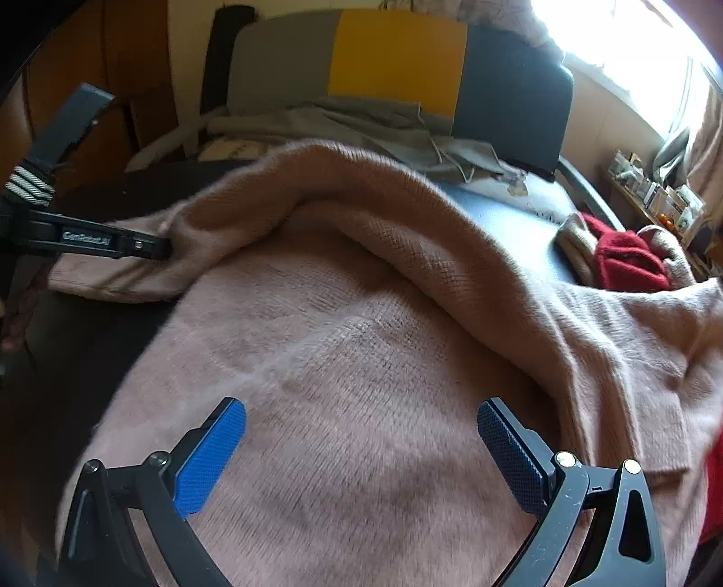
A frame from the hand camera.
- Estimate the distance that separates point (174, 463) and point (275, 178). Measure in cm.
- They're about 18 centimetres apart.
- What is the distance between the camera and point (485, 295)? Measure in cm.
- 16 centimetres.
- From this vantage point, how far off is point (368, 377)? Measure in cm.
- Roughly 15 centimetres.
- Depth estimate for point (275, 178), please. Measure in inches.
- It's 7 inches away.
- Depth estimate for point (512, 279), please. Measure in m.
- It's about 0.15 metres away.
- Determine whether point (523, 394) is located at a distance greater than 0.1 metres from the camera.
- yes
